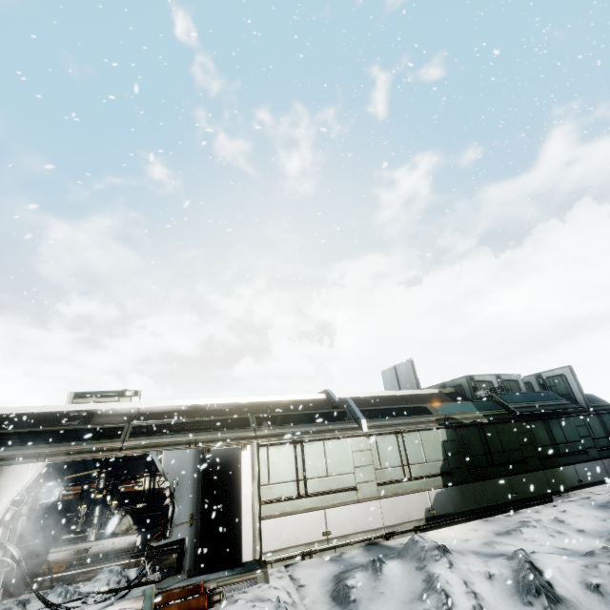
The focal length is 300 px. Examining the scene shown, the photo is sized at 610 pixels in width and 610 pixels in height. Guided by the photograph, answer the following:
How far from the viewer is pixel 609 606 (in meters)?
5.30

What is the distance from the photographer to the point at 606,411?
14.2 metres

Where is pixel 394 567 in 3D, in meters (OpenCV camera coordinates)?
(1.93, 5.70, 6.62)

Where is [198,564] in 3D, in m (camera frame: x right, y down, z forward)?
(-2.55, 6.23, 7.31)

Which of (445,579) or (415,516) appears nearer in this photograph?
(445,579)

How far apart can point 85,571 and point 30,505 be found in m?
4.74

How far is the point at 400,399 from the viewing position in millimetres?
13820

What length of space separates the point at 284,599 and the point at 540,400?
12606 millimetres

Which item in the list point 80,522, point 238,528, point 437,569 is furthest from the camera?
point 80,522

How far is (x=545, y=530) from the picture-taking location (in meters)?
8.34

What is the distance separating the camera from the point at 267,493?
8.36 meters

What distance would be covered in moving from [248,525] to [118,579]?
3.04 meters

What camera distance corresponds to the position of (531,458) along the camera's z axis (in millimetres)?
11664

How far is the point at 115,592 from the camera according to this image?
6.65m

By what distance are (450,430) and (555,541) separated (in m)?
3.76

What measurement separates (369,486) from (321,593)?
3.23m

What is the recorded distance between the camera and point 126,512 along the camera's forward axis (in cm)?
1361

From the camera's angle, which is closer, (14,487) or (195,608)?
(195,608)

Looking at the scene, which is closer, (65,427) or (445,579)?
(445,579)

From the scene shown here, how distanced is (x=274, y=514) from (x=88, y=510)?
10.5 m

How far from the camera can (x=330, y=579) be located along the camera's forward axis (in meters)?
6.96

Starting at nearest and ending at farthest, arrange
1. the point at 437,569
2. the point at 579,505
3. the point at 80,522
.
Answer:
1. the point at 437,569
2. the point at 579,505
3. the point at 80,522

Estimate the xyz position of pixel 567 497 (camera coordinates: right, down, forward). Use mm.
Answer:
(10284, 7522, 11945)
